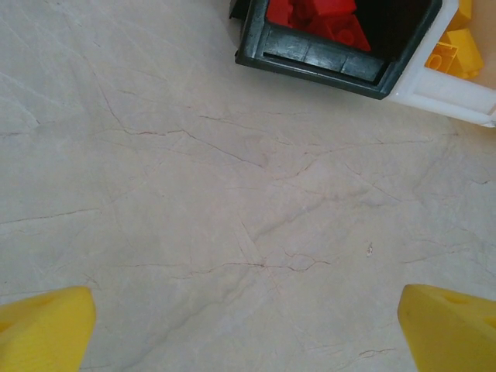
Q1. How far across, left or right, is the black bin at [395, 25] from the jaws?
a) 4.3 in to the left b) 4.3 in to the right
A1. b

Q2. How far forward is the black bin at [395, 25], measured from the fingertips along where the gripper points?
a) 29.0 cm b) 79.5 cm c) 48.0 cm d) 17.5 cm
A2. d

